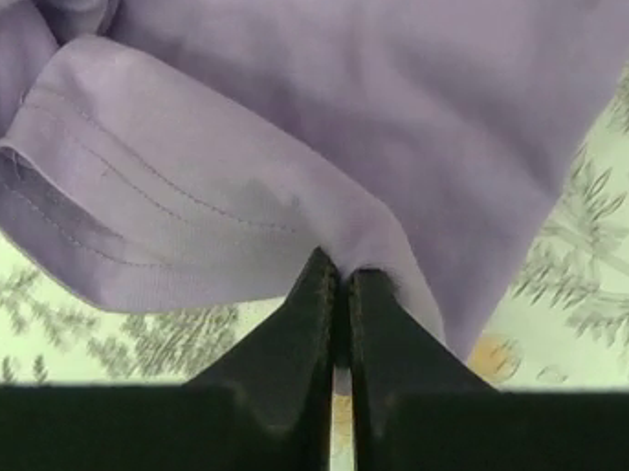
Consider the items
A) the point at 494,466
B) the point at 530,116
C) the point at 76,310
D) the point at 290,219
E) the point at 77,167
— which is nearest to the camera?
the point at 494,466

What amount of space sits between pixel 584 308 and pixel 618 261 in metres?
0.019

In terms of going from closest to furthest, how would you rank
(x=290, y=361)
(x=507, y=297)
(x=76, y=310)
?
(x=290, y=361)
(x=507, y=297)
(x=76, y=310)

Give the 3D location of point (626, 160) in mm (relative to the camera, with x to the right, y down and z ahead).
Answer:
(88, -21, 197)

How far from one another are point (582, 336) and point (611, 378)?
1.6 cm

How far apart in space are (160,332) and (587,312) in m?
0.159

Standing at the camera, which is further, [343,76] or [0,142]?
[343,76]

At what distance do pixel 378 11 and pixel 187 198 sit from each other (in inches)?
3.25

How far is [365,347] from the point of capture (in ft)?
0.308

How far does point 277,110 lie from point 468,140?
0.061 metres

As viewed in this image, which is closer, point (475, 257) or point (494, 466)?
point (494, 466)

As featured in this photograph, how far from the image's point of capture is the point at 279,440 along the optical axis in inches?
1.79

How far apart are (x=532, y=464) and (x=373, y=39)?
0.186 meters

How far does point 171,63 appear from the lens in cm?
23.5

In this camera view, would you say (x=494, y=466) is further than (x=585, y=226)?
No

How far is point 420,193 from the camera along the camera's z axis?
0.217 metres

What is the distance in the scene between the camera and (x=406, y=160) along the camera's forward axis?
0.707ft

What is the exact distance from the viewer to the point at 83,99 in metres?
0.172

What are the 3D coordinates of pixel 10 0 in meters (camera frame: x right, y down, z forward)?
(-0.078, -0.061, 0.184)

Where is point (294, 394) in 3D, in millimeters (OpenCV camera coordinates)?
(-2, 16, 77)

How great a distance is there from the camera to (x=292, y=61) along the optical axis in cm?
21.9

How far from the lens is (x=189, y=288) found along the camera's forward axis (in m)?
0.180

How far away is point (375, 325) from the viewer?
0.333ft
